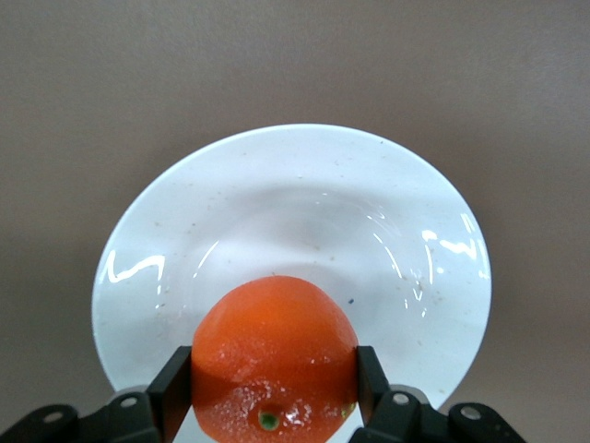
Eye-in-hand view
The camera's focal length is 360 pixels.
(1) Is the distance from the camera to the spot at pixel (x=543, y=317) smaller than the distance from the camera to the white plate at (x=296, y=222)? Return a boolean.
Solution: False
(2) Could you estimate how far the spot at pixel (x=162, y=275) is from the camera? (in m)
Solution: 0.20 m.
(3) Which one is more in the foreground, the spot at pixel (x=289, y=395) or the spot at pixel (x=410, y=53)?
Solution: The spot at pixel (x=289, y=395).
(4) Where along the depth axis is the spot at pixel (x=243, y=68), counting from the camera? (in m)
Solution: 0.19 m.
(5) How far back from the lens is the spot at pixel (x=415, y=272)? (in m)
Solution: 0.22 m.
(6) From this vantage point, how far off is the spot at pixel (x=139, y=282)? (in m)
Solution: 0.20 m.
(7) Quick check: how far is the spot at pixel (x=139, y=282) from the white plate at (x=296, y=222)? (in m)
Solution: 0.10 m.
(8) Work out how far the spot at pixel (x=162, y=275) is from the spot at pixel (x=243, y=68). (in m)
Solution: 0.12 m.
